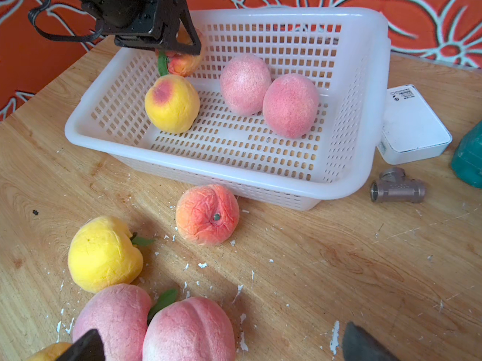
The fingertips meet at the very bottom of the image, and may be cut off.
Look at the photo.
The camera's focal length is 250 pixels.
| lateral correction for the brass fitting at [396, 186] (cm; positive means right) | 19 |
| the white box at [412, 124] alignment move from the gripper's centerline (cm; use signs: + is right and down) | [24, -3] |
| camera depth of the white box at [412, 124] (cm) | 31 |
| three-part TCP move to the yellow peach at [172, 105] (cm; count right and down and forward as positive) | [-8, -4, 31] |
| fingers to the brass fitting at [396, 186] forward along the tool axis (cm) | 19 |
